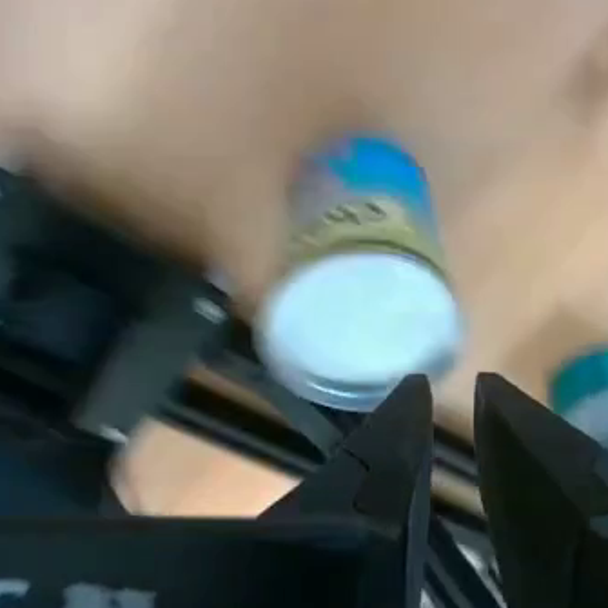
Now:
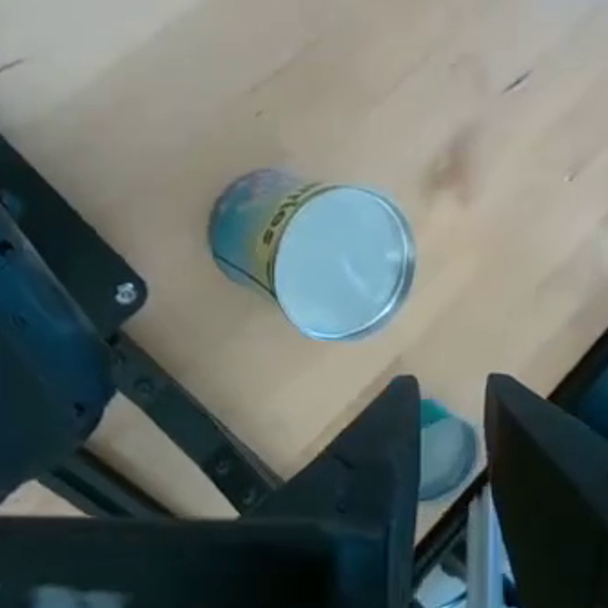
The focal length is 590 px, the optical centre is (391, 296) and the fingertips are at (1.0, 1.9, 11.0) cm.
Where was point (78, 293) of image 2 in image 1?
[161, 314]
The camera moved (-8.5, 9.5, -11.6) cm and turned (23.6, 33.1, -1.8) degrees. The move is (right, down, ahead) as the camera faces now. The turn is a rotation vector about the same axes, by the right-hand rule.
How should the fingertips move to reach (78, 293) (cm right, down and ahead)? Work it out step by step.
Match in image 1: (161, 314)
Lens distortion: small
Without the rotation = (161, 314) rotated by (-23.6, -33.1, 1.8) degrees = (-546, 668)
Parallax in x = -546 - 78 = -624 px
Pixels from centre = -546 - 391 = -937 px
Depth = (focal length · move right - pixels from centre · move ahead) / parallax = (590 · (-8.5) - (-937) · (-11.6)) / (-624) = (-5015 - 10869.2) / (-624) = -15884.2 / (-624) = 25.5 cm
Right of the camera ≈ -13.7 cm
Down from the camera ≈ -0.2 cm
From the fingertips = (right, down, depth) - fingertips = (-13.7, -0.2, 25.5) - (1.0, 1.9, 11.0) = (-14.7, -2.1, 14.5) cm
Would the fingertips close on that exact spot? no
